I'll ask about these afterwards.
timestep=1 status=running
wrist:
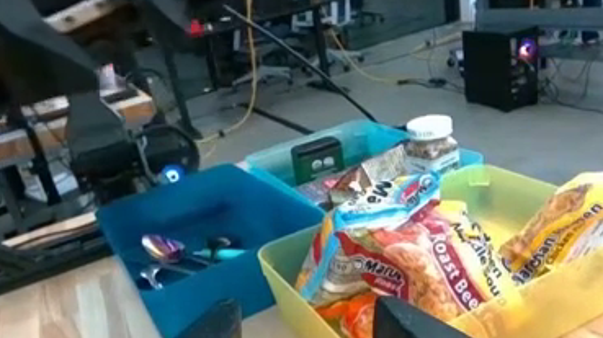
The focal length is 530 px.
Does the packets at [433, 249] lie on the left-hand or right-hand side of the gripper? Right
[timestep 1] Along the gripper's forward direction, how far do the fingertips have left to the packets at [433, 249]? 0.22 meters
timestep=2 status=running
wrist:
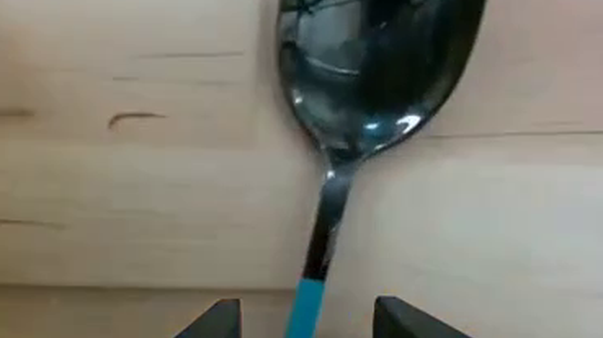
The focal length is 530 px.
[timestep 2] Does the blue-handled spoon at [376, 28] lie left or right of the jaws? Right
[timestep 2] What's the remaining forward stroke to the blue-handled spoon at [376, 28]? 0.02 meters
